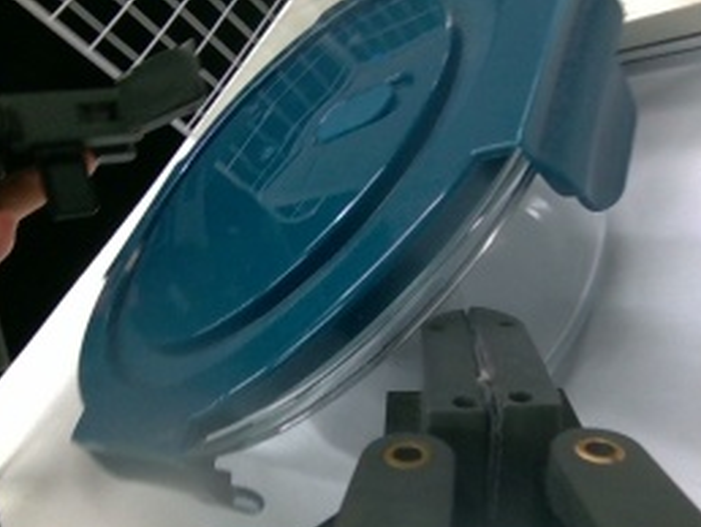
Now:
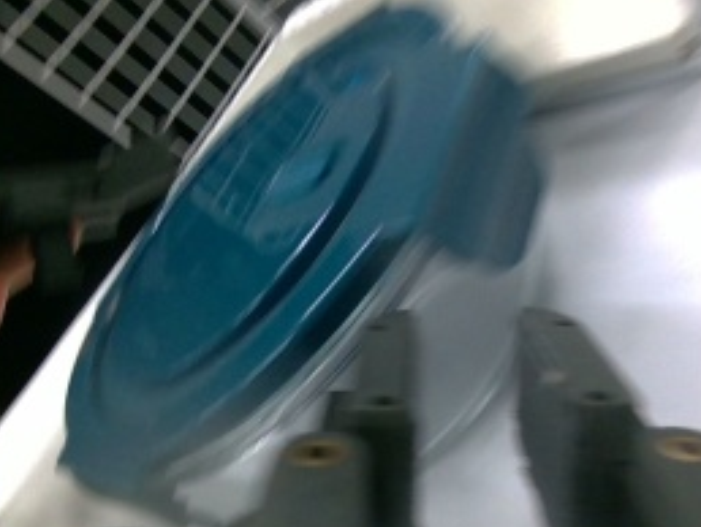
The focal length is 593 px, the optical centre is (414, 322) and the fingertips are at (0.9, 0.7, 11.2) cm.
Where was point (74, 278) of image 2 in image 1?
[89, 201]
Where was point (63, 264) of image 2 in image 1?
[78, 186]
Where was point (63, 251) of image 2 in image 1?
[78, 172]
